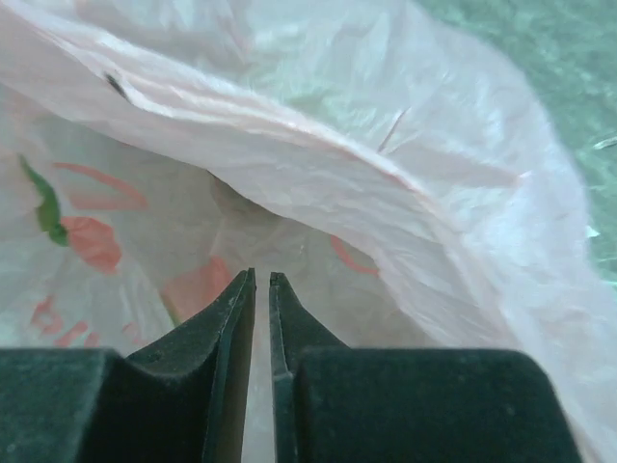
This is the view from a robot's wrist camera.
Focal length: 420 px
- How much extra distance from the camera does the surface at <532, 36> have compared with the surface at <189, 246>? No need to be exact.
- 10 cm
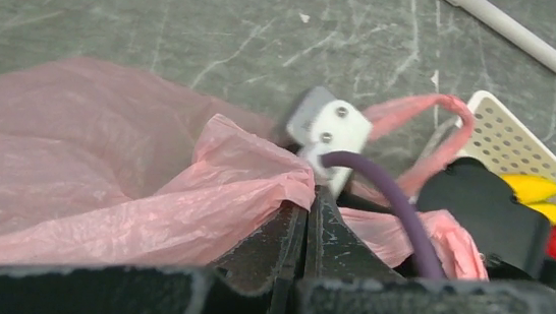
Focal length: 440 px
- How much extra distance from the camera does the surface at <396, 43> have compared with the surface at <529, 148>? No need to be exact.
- 8 cm
